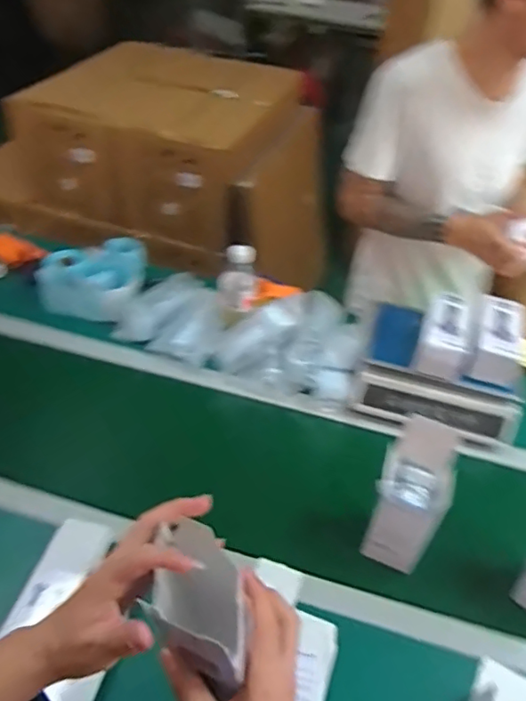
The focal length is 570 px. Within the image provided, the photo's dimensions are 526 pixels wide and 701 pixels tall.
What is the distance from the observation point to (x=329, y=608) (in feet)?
2.651

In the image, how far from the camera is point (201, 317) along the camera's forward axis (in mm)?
1164

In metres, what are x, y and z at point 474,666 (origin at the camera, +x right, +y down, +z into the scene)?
(0.279, 0.416, 0.760)

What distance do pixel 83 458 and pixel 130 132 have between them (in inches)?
43.15

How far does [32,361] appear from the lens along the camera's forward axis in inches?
46.79

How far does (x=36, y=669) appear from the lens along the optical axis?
0.436 m

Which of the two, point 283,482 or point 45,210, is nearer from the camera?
point 283,482

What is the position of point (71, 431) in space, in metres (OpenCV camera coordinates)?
(-0.414, 0.176, 1.239)

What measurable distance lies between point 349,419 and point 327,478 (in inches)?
9.36

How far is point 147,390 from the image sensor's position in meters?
1.251

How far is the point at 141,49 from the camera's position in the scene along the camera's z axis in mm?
2186

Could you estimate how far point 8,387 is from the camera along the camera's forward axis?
3.911ft

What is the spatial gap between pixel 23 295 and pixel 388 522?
37.50 inches

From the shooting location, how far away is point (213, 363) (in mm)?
1120

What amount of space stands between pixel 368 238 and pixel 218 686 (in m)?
1.086

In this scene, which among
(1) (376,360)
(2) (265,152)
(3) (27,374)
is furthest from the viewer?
(2) (265,152)

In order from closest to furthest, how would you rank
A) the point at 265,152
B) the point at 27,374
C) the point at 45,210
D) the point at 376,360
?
the point at 376,360 → the point at 27,374 → the point at 265,152 → the point at 45,210

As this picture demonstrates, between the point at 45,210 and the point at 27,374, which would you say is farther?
the point at 45,210

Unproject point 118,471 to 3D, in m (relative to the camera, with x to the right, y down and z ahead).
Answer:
(-0.320, 0.268, 1.274)

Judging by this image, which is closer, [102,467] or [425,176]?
[425,176]

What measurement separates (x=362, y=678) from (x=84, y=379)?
78.3 centimetres

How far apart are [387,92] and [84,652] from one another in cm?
96.6

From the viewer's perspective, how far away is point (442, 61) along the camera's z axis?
94.7cm
